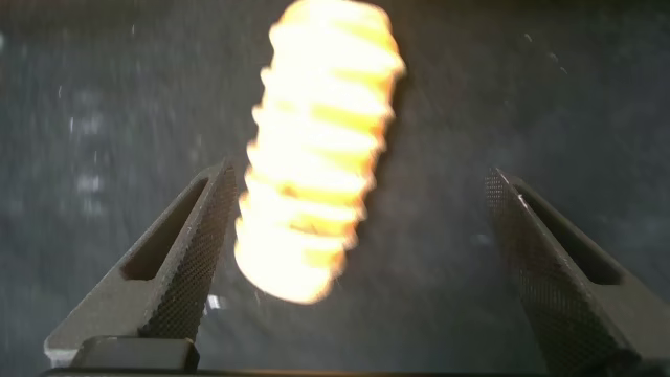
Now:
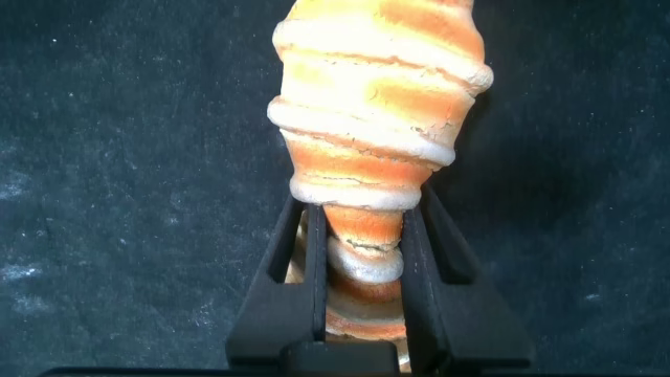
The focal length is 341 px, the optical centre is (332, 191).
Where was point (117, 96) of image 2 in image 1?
[169, 70]
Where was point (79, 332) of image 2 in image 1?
[120, 233]
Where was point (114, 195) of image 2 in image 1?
[158, 135]
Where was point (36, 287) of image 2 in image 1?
[97, 196]
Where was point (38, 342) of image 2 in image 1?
[91, 239]
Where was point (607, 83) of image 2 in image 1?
[479, 84]
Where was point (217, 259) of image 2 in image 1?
hidden
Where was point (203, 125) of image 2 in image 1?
[221, 92]
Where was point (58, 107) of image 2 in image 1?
[131, 74]
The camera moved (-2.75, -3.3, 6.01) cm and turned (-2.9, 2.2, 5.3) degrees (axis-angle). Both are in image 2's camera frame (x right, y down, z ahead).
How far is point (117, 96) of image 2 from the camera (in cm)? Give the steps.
Match in image 1: (169, 70)
Lens distortion: small
Without the rotation = (169, 70) rotated by (2.9, -2.2, -5.3) degrees = (138, 64)
Parallax in y = 64 - 96 = -32 px
Pixels from centre = 64 - 191 = -127 px
Depth = (focal length * move down - pixels from centre * move ahead) / parallax = (341 * (-3.3) - (-127) * 6.01) / (-32) = (-1125.3 - (-763.27)) / (-32) = -362.03 / (-32) = 11.3 cm
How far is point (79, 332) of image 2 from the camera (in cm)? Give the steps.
Match in image 1: (120, 233)
Lens distortion: small
Without the rotation = (120, 233) rotated by (2.9, -2.2, -5.3) degrees = (107, 237)
Parallax in y = 237 - 332 = -95 px
Pixels from centre = 237 - 191 = 46 px
Depth = (focal length * move down - pixels from centre * move ahead) / parallax = (341 * (-3.3) - 46 * 6.01) / (-95) = (-1125.3 - 276.46) / (-95) = -1401.76 / (-95) = 14.8 cm
